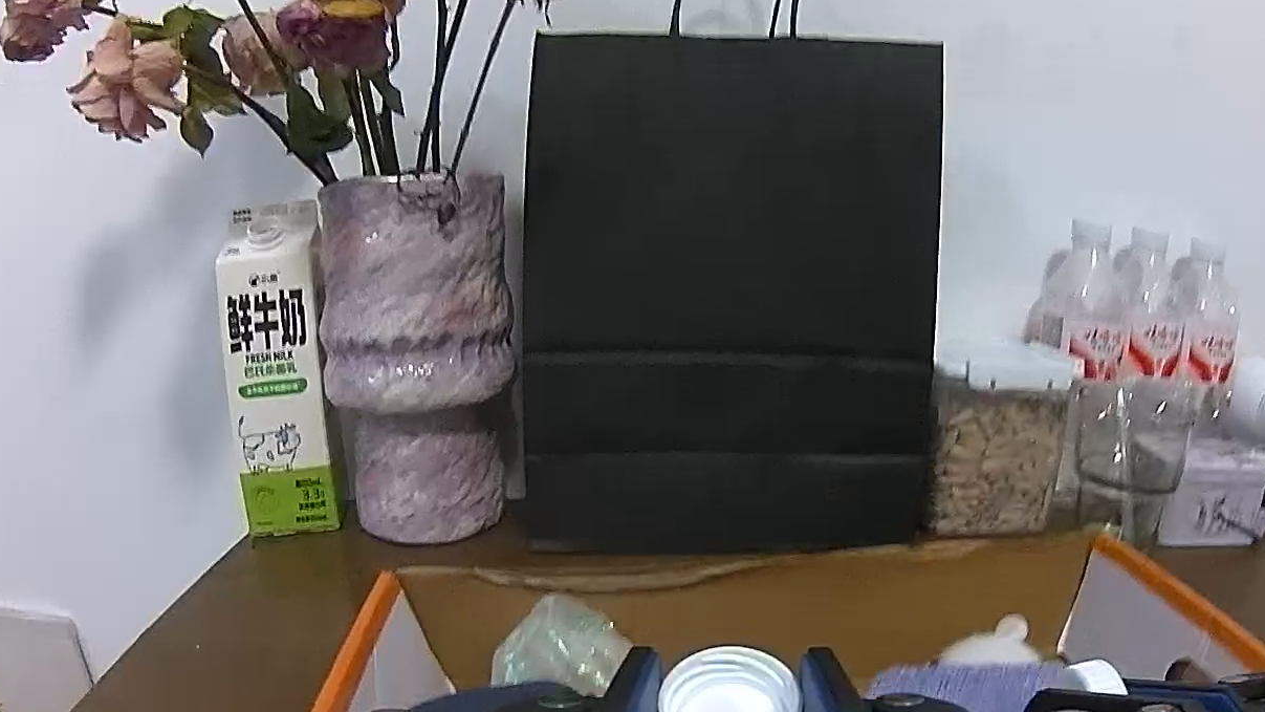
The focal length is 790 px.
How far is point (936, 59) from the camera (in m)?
0.407
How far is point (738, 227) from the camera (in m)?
0.445
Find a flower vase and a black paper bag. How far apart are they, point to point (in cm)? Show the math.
Flower vase: at (416, 314), depth ~ 43.1 cm
Black paper bag: at (731, 206), depth ~ 44.1 cm
Offset across the image ~ 19.6 cm
Depth offset = 44.1 - 43.1 = 1.0 cm
Distance = sqrt(offset across the image**2 + depth offset**2) = sqrt(19.6**2 + 1.0**2) = 19.6 cm
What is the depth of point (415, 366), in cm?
44.2
